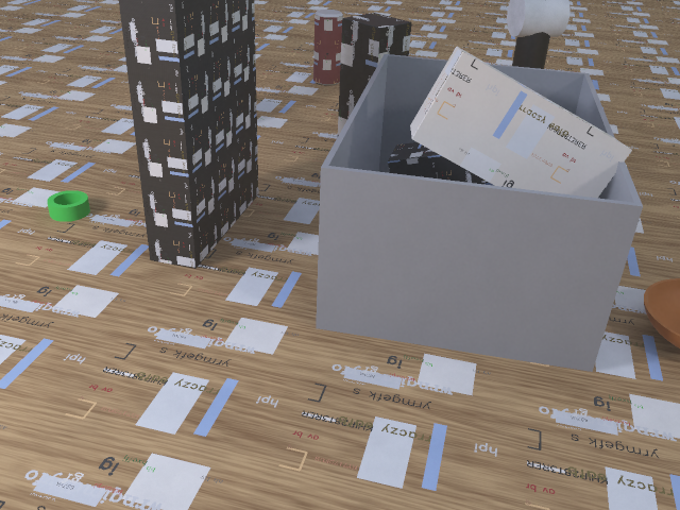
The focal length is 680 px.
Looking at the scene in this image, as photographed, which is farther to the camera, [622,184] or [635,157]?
[635,157]

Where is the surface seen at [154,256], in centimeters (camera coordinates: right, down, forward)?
(-20.4, 0.2, 74.8)

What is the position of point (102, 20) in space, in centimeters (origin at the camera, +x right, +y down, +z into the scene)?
(-59.4, -58.6, 169.9)

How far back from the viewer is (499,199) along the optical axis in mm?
555

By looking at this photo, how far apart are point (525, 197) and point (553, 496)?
9.07 inches

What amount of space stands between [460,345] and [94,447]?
0.33 m

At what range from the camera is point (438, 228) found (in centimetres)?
58.0

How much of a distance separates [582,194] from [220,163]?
384mm

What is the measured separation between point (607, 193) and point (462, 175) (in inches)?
5.98

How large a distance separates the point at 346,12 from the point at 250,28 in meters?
1.21

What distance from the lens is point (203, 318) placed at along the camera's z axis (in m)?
0.67

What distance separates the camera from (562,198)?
21.42 inches

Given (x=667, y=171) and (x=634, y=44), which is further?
(x=634, y=44)

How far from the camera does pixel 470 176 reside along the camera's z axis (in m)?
0.73

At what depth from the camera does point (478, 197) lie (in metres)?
0.56

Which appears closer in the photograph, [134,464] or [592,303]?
[134,464]

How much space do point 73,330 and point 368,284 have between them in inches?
11.08

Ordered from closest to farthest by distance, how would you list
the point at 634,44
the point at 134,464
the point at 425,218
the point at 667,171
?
the point at 134,464 → the point at 425,218 → the point at 667,171 → the point at 634,44

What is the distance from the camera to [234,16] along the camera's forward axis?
728mm

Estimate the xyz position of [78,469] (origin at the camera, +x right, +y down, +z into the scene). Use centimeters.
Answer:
(-19.4, 15.9, 50.3)

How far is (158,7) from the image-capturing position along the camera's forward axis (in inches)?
23.78

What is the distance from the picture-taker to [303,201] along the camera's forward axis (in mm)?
893

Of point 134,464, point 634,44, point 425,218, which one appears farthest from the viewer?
point 634,44
